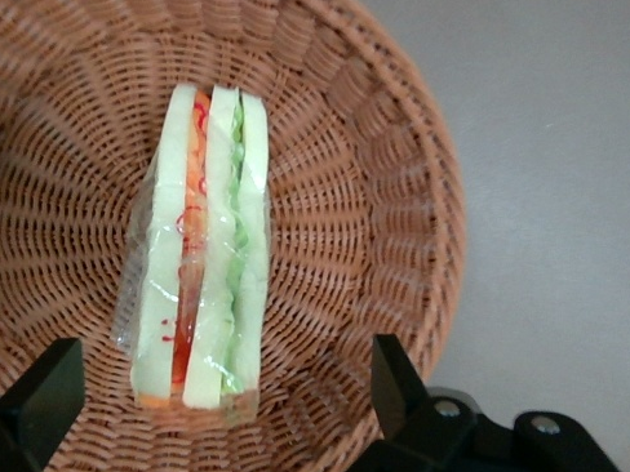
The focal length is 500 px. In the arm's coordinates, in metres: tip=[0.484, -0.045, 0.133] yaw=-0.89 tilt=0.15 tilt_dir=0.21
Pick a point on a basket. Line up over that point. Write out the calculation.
Basket: pixel (13, 124)
Where the gripper would land: (263, 306)
Offset right in the picture ≈ -0.136 m
Offset up in the picture ≈ 0.082 m
Picture right, in the arm's axes = (cos(yaw), sin(yaw)) = (cos(-0.89), sin(-0.89)) = (0.629, -0.777)
Picture up, in the arm's axes = (-sin(yaw), cos(yaw)) = (0.777, 0.629)
Move = offset right * picture right + offset up * picture up = -0.136 * (0.629, -0.777) + 0.082 * (0.777, 0.629) = (-0.022, 0.157) m
New position = tip + move = (0.484, -0.045) + (-0.022, 0.157) = (0.462, 0.112) m
Distance to move = sqrt((-0.022)^2 + 0.157^2) = 0.159 m
Lined up to begin with (within 0.02 m)? 0.159 >= 0.02, so no
